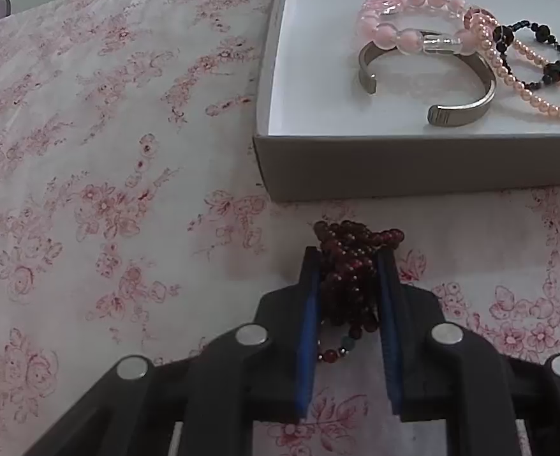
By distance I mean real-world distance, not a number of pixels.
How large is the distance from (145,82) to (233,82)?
0.06 metres

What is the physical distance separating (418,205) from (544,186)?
57 millimetres

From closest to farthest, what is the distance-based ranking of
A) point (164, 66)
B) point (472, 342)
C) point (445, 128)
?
point (472, 342)
point (445, 128)
point (164, 66)

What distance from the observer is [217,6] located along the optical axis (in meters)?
0.24

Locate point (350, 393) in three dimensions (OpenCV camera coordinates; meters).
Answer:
(0.019, 0.051, 0.111)

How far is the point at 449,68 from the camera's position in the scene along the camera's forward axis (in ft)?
0.57

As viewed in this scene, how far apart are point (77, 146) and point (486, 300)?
0.20m

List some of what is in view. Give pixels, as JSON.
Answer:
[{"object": "dark red bead bracelet", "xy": [355, 261]}]

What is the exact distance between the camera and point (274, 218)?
14.6 centimetres

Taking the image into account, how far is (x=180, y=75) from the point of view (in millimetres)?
200

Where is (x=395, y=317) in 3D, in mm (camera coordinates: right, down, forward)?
(24, 20, 81)

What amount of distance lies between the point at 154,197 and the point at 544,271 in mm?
155

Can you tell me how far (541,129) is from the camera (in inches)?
5.80

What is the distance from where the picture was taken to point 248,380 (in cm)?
7.1

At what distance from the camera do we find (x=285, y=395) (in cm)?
6.7

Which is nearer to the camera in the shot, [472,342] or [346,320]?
[472,342]

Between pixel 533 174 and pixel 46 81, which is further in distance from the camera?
pixel 46 81

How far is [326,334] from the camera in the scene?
0.388 ft
